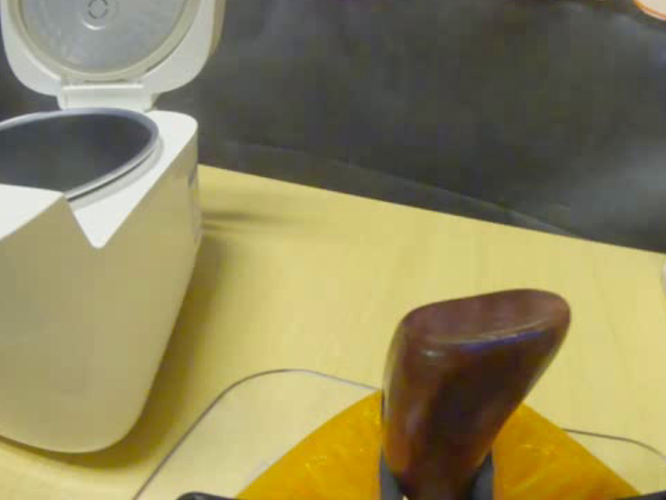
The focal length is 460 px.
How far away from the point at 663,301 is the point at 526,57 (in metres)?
0.414

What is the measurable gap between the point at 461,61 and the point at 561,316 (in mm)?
603

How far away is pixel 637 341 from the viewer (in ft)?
1.116

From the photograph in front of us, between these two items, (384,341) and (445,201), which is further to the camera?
(445,201)

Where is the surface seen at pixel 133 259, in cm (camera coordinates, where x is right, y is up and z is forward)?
(-11.7, -0.9, 24.0)

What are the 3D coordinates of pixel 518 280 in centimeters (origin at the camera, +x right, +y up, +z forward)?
(19.1, -3.9, 43.4)

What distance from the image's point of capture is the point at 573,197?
0.603 metres

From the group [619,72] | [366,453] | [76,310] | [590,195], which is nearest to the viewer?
[366,453]

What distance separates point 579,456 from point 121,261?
0.746ft

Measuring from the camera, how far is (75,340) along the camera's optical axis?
0.185m

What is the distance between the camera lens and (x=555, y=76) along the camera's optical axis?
519 mm

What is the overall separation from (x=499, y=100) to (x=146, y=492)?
0.652 metres

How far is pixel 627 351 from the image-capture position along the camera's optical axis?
0.331m

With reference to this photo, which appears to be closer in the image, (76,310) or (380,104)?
(76,310)

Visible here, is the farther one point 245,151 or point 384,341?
point 245,151

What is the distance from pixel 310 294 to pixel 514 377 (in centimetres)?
34.8

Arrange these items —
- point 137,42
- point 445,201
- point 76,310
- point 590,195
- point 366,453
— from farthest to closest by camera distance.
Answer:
point 445,201
point 590,195
point 137,42
point 76,310
point 366,453

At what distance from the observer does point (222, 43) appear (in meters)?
0.672

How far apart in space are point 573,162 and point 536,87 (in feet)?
0.464

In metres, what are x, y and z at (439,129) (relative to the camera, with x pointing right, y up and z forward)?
(0.156, 0.206, 0.631)

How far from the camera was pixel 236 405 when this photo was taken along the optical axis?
0.972 feet

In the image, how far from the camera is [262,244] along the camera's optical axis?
0.483 metres

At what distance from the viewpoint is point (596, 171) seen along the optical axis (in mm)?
566
